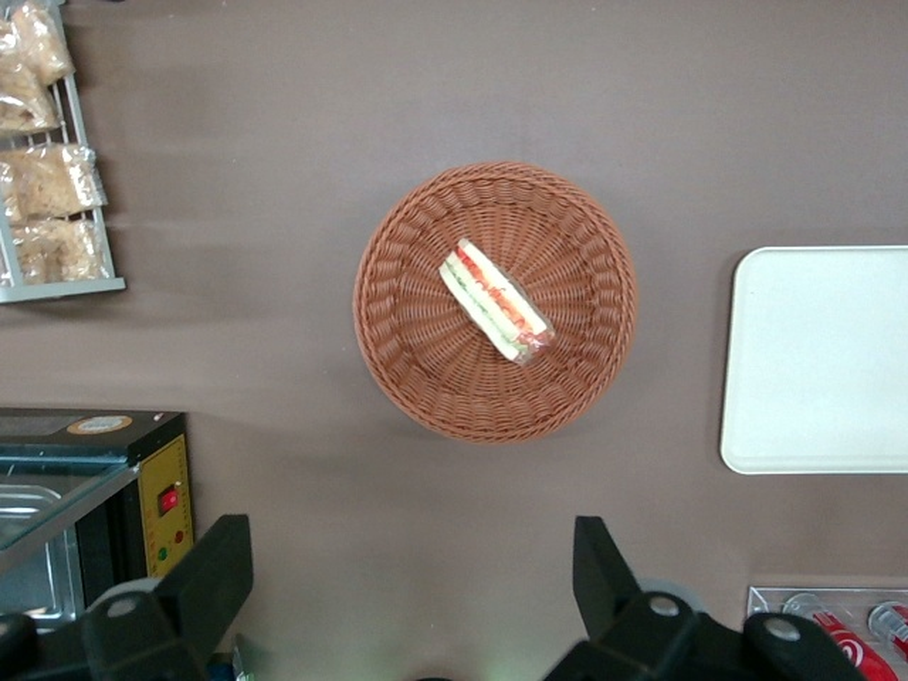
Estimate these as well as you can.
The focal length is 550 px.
* **the sandwich width:** 52 millimetres.
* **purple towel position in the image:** Purple towel not visible.
* **basket pixel:** <403, 376>
